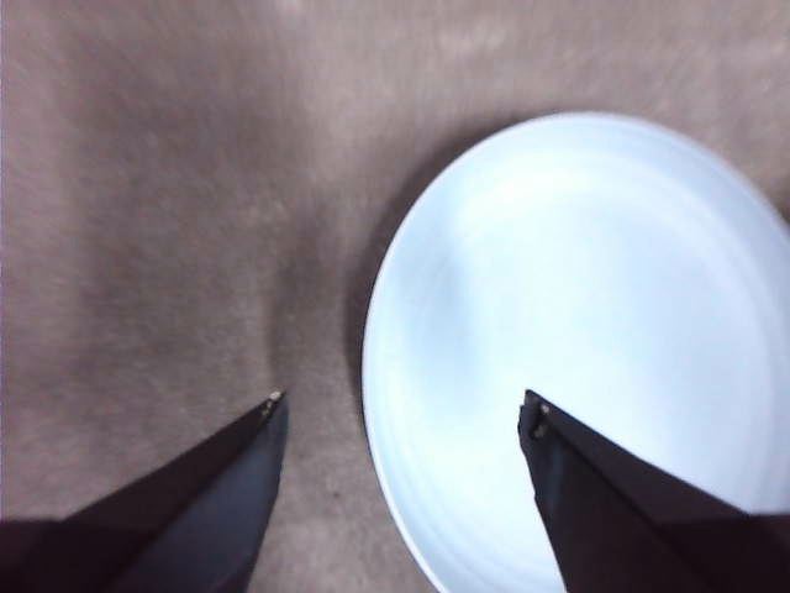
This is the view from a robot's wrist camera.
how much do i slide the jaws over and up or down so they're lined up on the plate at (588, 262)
7.9 cm to the right, 0.1 cm up

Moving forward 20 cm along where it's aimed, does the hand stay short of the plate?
nope

